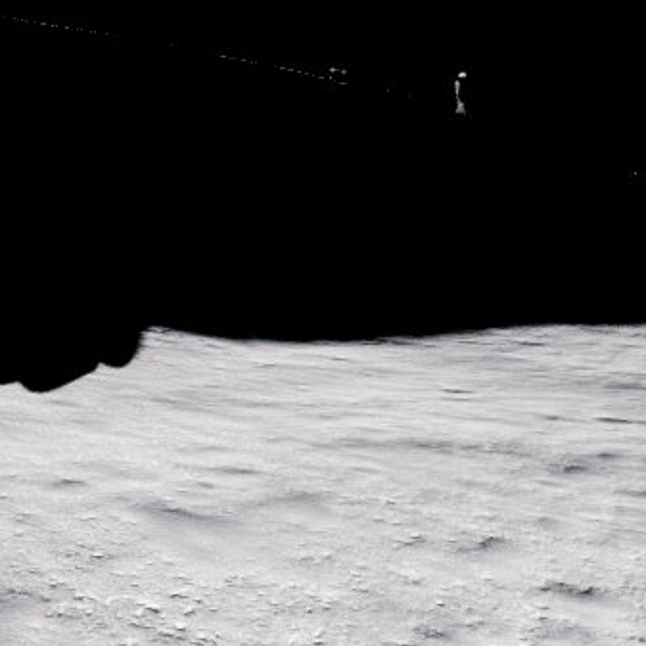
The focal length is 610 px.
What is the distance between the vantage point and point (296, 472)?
847cm

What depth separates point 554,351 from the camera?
75.7 ft

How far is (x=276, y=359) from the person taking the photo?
59.4 feet

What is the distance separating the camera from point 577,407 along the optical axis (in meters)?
15.6

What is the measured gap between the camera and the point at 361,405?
13.7 meters

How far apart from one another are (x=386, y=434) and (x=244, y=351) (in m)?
8.00

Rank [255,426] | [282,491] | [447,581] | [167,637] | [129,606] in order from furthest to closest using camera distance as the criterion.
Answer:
[255,426] → [282,491] → [447,581] → [129,606] → [167,637]

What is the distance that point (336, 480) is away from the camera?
8.39 m

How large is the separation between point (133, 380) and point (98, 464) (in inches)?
241

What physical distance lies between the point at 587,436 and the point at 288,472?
7103mm

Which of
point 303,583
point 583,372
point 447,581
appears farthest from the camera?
point 583,372

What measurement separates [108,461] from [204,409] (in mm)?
4225

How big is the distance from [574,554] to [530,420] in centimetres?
700

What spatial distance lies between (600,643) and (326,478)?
396cm

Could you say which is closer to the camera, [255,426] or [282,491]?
[282,491]

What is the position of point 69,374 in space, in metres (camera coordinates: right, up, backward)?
(-5.58, -1.17, -12.72)

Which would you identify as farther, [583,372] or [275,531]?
[583,372]

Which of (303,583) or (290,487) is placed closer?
(303,583)

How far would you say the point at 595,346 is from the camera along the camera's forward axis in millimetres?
24524

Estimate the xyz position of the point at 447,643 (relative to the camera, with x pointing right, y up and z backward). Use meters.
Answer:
(0.93, -2.46, -4.68)

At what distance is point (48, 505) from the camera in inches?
226

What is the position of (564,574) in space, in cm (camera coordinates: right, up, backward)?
(234, -254, -639)

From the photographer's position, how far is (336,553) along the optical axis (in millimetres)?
5980
